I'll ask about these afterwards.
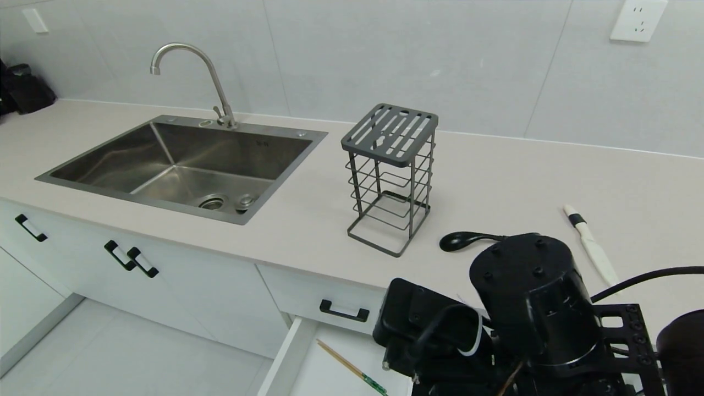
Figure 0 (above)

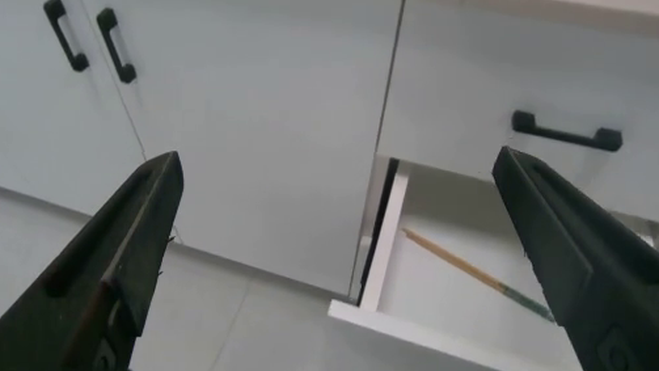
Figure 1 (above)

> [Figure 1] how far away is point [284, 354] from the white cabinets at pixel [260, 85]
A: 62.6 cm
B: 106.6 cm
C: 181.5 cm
A
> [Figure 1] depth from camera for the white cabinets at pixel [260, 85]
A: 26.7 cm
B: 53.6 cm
B
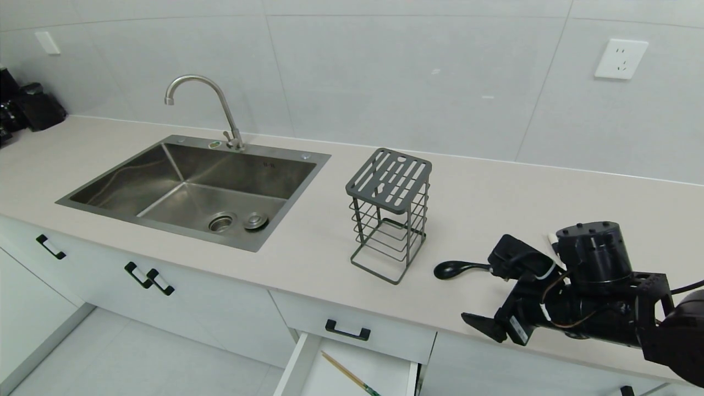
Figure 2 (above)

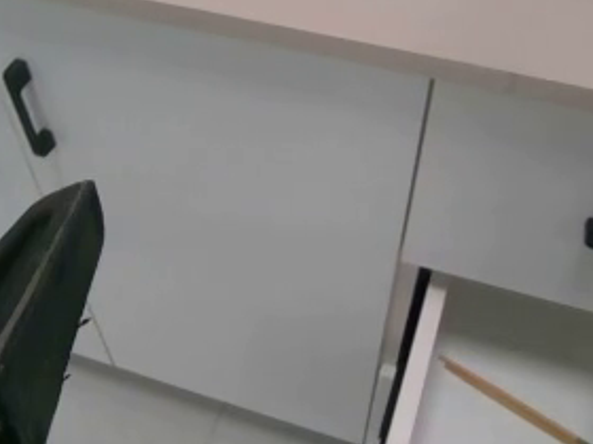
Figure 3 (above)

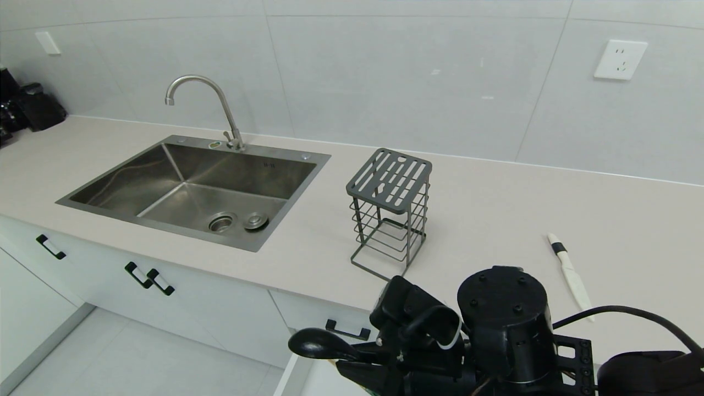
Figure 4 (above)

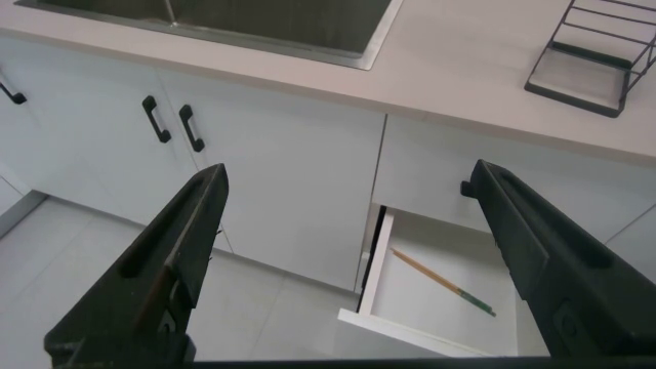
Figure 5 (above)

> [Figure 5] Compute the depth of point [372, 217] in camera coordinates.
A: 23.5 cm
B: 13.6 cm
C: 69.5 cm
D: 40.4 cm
C
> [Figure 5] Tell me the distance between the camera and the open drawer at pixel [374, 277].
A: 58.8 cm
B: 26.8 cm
A
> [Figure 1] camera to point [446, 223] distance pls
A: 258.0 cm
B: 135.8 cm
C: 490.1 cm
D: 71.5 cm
D
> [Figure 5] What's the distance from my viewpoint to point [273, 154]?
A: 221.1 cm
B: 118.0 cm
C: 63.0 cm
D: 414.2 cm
C
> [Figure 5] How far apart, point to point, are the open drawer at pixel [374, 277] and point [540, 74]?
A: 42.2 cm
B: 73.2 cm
A
